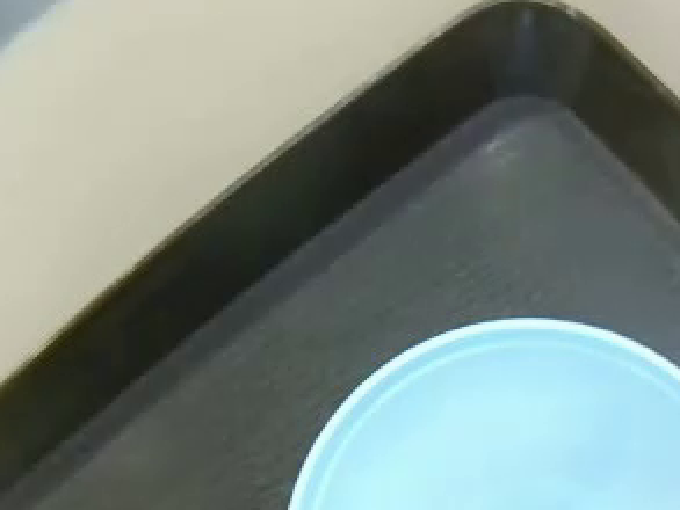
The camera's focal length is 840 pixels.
**Question:** What's the camera's distance to pixel (x=149, y=277)?
(a) 6.0 cm
(b) 12.5 cm
(c) 54.1 cm
(d) 26.0 cm
**Answer:** d

**Question:** Could you figure out which of pixel (x=17, y=5) and pixel (x=305, y=263) is farther away?
(a) pixel (x=17, y=5)
(b) pixel (x=305, y=263)
**Answer:** a

**Question:** Depth of pixel (x=530, y=339) from the viewer?
(a) 19.1 cm
(b) 35.0 cm
**Answer:** a

**Question:** Report the depth value at pixel (x=451, y=209).
(a) 151.7 cm
(b) 84.9 cm
(c) 47.5 cm
(d) 26.6 cm
**Answer:** d

